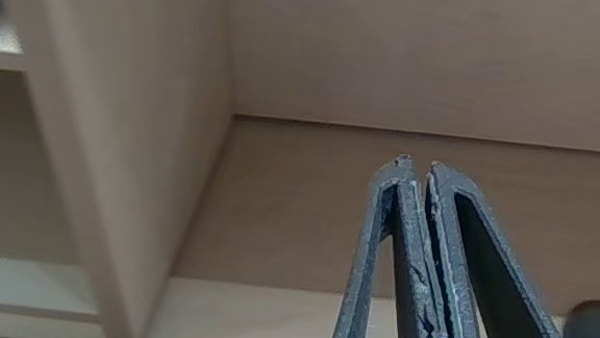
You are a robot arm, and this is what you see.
Distance of the spot at x=553, y=184 from camera < 760 millimetres?
(a) No
(b) Yes

a

Depth to the spot at x=504, y=200, please.
(a) 2127 millimetres
(b) 269 millimetres
(c) 1068 millimetres
(d) 536 millimetres

c

What's the spatial distance between the spot at x=553, y=184 and the spot at x=539, y=101?
(a) 211 millimetres
(b) 307 millimetres
(c) 145 millimetres
(d) 447 millimetres

c

Can you estimate how far the spot at x=504, y=200 is from the spot at x=501, y=38?
(a) 422 millimetres
(b) 263 millimetres

b

distance camera the spot at x=28, y=61
(a) 1023 millimetres
(b) 609 millimetres

b

Camera-to-spot at x=409, y=105 range?
(a) 1182 millimetres
(b) 587 millimetres

a

